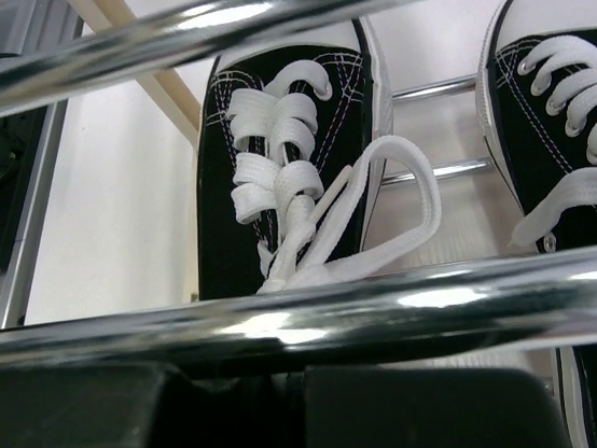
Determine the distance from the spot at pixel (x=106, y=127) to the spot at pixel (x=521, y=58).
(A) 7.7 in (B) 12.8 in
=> (B)
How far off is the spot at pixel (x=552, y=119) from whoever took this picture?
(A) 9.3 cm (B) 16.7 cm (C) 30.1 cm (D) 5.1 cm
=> (B)
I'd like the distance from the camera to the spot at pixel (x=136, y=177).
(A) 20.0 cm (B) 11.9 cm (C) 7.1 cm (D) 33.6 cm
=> (D)
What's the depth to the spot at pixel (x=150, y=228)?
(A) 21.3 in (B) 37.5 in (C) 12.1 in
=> (C)
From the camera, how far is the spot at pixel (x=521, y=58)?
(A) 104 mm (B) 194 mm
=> (B)
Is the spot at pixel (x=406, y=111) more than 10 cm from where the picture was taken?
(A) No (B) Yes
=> (B)
